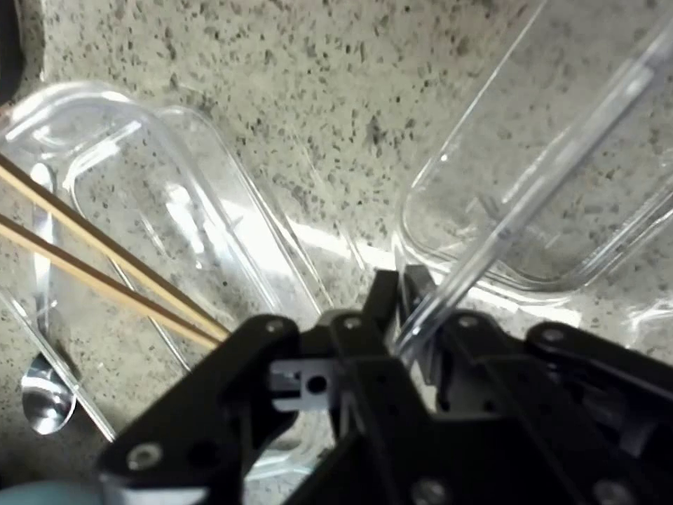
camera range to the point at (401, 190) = 24.4 cm
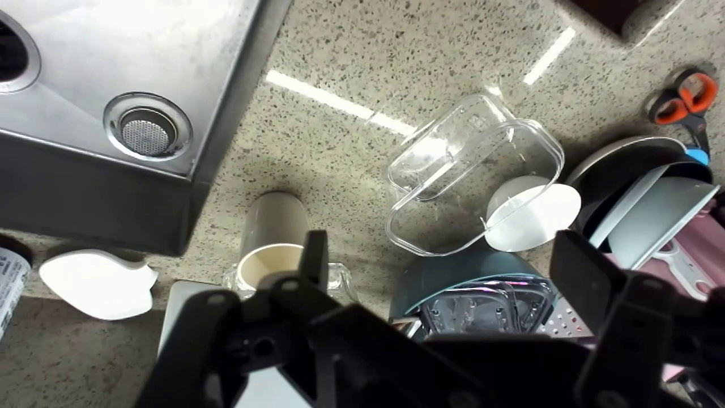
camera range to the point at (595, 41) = 42.9 cm
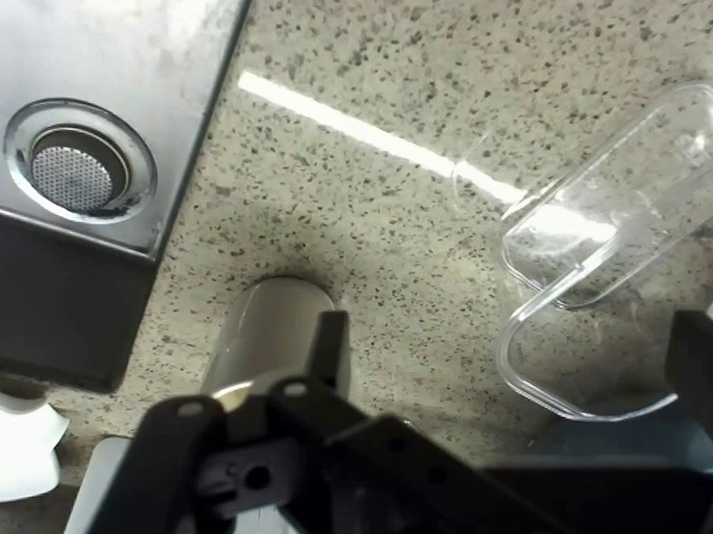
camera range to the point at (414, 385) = 44.1 cm
